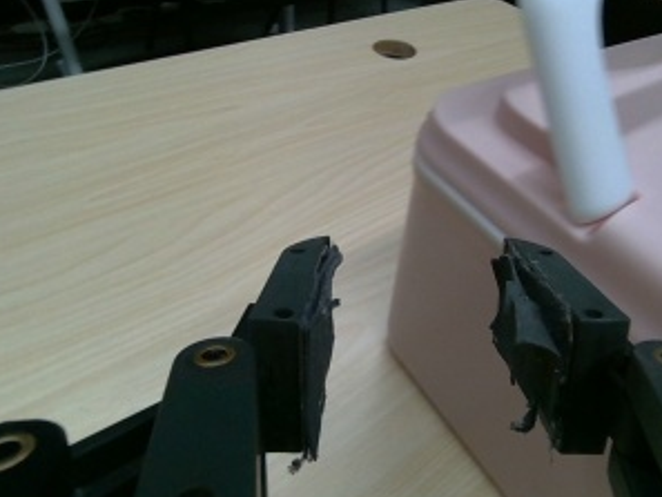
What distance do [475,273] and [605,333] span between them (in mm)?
99

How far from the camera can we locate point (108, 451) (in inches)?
2.57

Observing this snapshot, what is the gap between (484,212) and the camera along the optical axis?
0.155 meters

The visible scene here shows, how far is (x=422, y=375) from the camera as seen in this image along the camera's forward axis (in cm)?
23.8

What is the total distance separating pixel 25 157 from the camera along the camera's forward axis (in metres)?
0.371

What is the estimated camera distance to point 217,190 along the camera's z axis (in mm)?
354

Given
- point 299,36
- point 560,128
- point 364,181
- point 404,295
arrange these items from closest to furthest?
point 560,128, point 404,295, point 364,181, point 299,36

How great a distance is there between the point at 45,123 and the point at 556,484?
425 mm

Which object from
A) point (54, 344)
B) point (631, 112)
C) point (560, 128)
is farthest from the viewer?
point (54, 344)

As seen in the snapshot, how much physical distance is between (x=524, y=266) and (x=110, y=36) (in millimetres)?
2008

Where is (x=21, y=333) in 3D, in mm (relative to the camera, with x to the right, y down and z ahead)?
(-162, 45, 269)

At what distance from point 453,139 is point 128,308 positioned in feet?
0.682

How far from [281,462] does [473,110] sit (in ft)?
0.573

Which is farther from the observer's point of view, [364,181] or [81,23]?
[81,23]

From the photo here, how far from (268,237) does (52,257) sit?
128 millimetres

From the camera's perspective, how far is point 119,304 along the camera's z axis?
284 mm

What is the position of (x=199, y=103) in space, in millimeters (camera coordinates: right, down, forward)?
(-113, -126, 434)

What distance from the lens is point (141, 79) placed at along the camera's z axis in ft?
1.495

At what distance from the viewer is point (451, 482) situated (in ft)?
0.719

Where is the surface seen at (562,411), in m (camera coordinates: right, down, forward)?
(0.037, 0.026, 0.073)

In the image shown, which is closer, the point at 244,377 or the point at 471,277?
the point at 244,377

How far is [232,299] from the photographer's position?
289 mm
